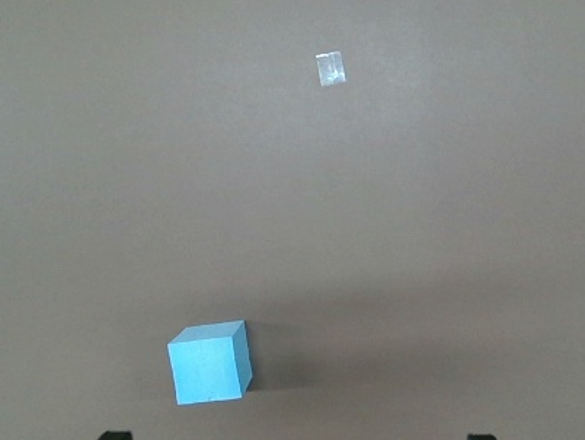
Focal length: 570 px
Operator: Before the grasp: does the sky-blue block at (211, 370) fit within a 2 inches grip aperture? True or false?
Robot: False
Operator: Depth reading at the sky-blue block at (211, 370)?
Robot: Roughly 20.5 inches
